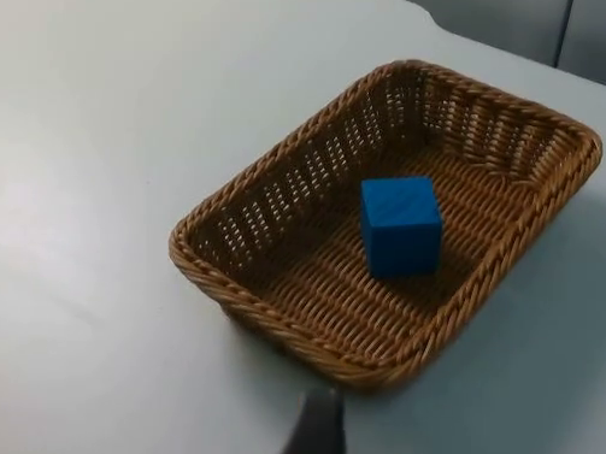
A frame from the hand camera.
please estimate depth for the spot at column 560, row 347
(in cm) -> about 48 cm
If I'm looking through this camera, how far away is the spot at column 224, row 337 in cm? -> about 50 cm
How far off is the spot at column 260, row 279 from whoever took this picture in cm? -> about 52 cm
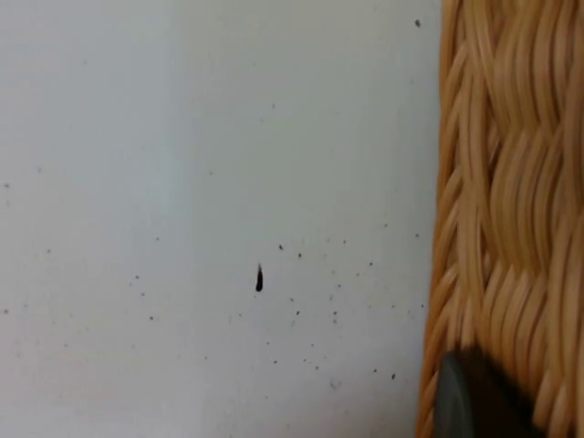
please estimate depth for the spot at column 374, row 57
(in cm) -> about 14 cm
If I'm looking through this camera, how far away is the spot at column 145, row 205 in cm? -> about 12 cm
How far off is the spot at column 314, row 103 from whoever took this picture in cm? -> about 14 cm
